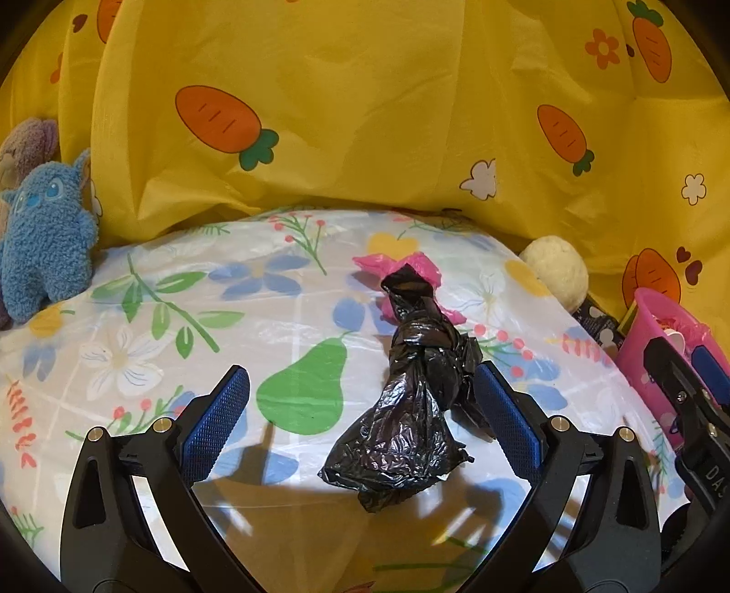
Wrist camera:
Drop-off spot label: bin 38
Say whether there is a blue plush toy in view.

Yes, on the left

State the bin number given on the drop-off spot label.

Bin 38

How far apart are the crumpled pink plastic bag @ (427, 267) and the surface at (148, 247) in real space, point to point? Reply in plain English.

It comes to 13.2 in.

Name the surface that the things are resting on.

A white floral-print cover

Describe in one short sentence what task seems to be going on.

The gripper seems to be reaching to pick up a knotted black plastic bag.

